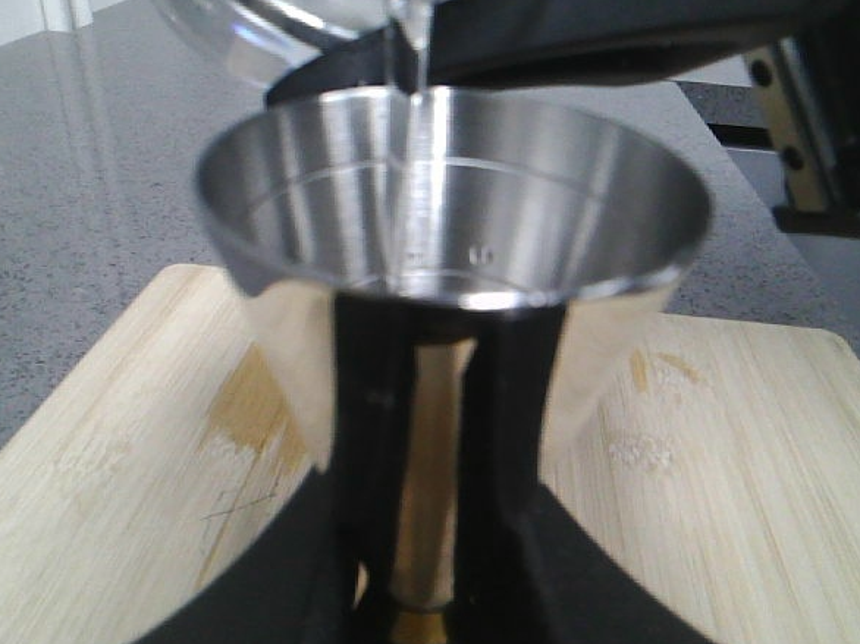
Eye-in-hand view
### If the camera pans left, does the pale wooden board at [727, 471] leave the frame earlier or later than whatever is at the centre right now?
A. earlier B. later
A

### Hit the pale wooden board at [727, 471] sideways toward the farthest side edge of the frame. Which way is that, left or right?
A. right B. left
B

